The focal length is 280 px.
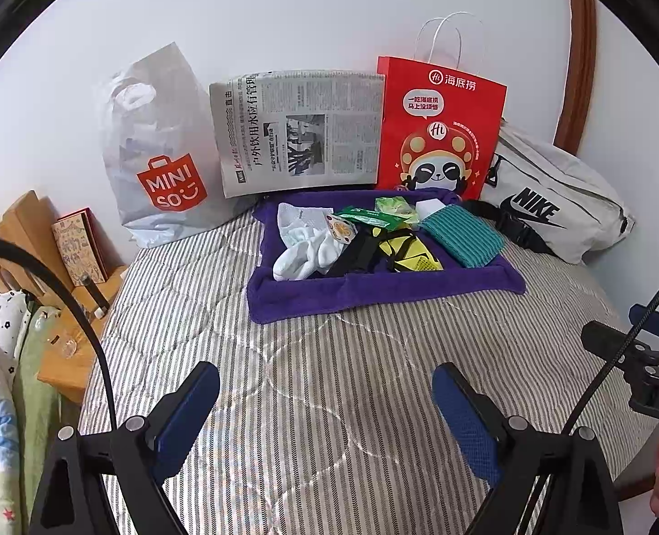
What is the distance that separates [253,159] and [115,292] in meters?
0.520

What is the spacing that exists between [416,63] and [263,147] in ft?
0.921

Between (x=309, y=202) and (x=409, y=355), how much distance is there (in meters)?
0.295

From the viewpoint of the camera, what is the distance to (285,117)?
1.272 ft

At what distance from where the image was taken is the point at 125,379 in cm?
24.6

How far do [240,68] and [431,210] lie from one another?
16.55 inches

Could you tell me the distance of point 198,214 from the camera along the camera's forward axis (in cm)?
40.4

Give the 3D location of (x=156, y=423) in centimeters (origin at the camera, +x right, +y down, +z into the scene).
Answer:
(-5.3, 4.6, 6.3)

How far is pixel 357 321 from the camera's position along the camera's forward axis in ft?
1.051

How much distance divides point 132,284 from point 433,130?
0.554 meters

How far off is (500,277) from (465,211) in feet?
0.404

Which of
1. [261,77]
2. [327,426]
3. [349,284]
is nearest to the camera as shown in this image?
[327,426]

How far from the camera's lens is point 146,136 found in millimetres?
277

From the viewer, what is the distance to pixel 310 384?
0.262 meters

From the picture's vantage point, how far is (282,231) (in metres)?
0.399

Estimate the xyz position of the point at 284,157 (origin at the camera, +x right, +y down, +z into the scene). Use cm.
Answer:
(-7.2, -17.8, 42.3)

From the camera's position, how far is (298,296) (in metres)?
0.316

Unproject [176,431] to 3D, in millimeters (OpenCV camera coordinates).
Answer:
(-48, 50, 66)

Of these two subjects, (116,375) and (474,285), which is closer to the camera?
(116,375)

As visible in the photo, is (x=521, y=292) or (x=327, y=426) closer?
(x=327, y=426)

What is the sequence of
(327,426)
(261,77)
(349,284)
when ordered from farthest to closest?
(261,77)
(349,284)
(327,426)

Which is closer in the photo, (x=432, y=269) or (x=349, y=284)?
(x=349, y=284)

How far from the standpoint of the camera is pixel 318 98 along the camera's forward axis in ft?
1.230
